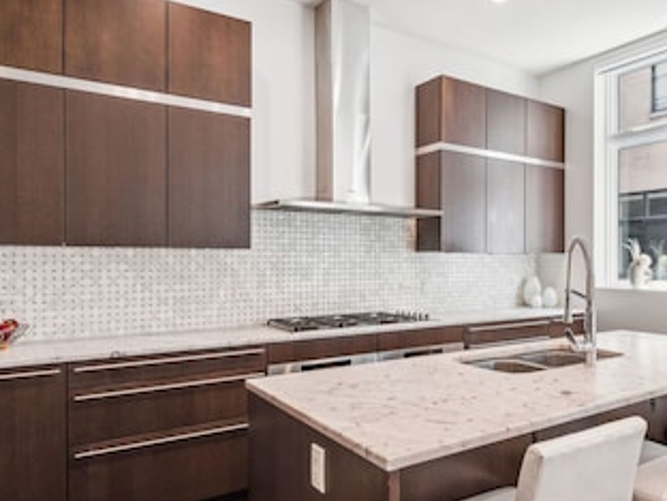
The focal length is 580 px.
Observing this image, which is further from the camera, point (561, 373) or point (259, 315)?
point (259, 315)

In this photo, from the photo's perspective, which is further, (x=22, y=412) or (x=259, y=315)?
(x=259, y=315)

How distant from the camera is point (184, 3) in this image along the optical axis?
12.1 feet

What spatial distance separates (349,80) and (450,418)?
2.93 meters

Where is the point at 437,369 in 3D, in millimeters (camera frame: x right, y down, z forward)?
(403, 447, 2142)

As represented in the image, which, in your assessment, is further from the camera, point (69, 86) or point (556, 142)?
point (556, 142)

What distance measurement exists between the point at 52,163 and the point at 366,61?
199 centimetres

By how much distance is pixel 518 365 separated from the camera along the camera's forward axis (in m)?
2.28

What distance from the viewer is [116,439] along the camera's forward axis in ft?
9.63

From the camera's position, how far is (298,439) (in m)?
1.71

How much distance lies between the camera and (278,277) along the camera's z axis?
399cm

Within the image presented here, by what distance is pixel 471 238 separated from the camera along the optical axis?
4.33 meters

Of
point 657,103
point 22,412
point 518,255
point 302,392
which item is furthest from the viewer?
point 518,255

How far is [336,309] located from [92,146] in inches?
70.8

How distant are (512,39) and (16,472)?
13.4 ft

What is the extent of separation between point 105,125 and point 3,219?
623 millimetres

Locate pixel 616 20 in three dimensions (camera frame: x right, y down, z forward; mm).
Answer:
(2022, -1646, 3832)

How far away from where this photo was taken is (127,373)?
297 centimetres

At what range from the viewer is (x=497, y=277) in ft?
16.2

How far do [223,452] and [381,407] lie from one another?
173 centimetres

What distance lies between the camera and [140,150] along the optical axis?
326cm

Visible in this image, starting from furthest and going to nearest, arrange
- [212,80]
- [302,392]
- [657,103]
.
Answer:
1. [657,103]
2. [212,80]
3. [302,392]

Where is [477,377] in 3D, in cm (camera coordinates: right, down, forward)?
(51, 45, 196)
